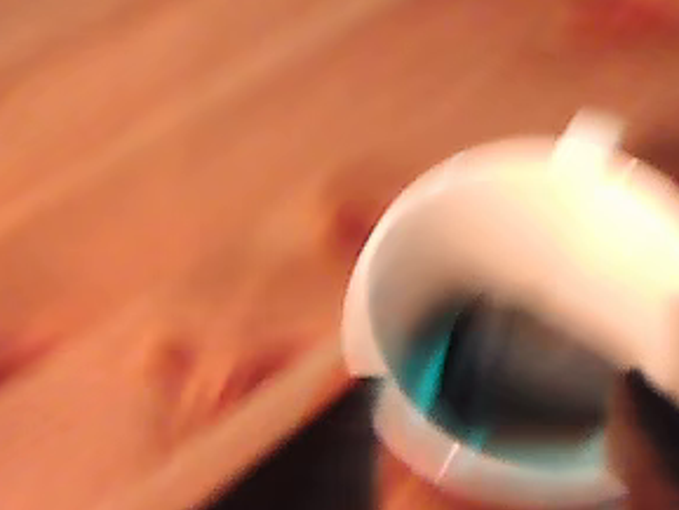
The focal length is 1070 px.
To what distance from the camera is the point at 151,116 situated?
1.157ft

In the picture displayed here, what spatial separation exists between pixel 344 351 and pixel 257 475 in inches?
7.93

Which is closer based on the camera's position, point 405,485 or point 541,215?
point 541,215

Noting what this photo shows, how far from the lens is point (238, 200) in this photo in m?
0.34

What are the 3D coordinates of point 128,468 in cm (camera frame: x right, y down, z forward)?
(-5.5, 5.6, 29.6)

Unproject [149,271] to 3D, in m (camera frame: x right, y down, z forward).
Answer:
(-0.056, 0.004, 0.325)

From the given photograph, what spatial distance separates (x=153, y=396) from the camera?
1.003 feet

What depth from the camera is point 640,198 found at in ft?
0.78

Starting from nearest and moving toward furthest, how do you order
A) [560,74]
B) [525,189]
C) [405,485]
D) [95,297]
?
[525,189], [405,485], [95,297], [560,74]

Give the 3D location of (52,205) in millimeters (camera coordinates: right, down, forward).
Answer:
(-87, -16, 338)

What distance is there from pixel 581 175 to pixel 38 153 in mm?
185

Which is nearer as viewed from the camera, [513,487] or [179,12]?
[513,487]

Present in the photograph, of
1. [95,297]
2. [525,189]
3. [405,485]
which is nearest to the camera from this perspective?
[525,189]

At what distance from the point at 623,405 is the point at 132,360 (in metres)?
0.21

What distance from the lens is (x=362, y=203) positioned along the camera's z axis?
33.1 centimetres

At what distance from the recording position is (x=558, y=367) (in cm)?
29.4

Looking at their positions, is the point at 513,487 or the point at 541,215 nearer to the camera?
the point at 513,487

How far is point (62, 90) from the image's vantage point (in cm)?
35.9

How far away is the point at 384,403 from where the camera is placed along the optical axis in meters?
0.22

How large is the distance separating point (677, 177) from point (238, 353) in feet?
0.48

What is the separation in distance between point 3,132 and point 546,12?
0.607 feet

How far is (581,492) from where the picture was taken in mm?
206

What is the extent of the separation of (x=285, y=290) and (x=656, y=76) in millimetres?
144
